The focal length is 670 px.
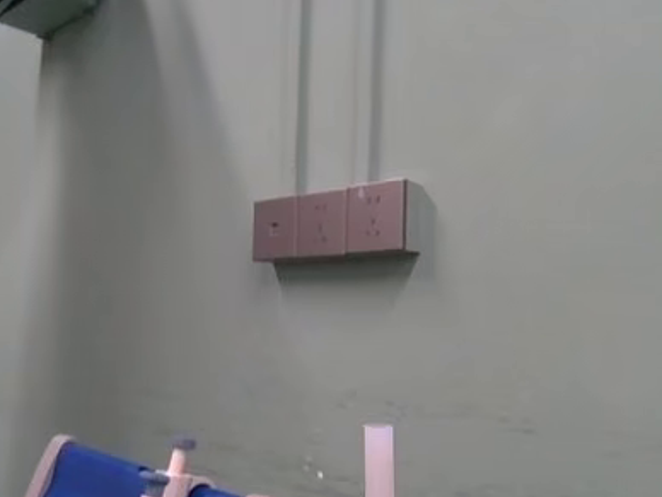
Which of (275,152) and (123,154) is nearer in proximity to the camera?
(275,152)

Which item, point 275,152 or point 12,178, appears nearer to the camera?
point 275,152

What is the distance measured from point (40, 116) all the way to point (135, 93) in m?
0.388

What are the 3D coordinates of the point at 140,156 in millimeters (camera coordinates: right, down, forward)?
(-348, -167, 1250)

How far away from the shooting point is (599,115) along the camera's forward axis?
69.8 cm

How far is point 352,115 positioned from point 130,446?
0.703 metres

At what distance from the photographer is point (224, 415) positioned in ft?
3.339

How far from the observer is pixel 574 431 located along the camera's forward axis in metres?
0.670

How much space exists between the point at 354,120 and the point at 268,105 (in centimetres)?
17.6

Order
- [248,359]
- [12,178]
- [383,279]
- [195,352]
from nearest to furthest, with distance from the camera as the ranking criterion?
[383,279] < [248,359] < [195,352] < [12,178]

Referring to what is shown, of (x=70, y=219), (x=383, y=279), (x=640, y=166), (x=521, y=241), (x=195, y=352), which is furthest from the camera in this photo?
(x=70, y=219)

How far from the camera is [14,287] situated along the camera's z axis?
1.542 metres

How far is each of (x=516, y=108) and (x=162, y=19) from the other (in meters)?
0.751

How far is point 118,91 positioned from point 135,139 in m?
0.127

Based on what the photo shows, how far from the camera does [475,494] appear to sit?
0.731 m

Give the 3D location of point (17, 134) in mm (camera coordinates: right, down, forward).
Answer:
(-736, -267, 1605)

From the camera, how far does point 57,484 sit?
23.14 inches

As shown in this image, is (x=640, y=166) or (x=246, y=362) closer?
(x=640, y=166)

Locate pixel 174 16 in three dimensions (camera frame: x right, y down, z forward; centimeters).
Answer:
(-27.7, -41.0, 122.5)

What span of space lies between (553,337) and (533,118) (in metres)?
0.240

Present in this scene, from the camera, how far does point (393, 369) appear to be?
826 millimetres

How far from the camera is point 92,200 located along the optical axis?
1.348 metres

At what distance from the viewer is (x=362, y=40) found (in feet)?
3.026
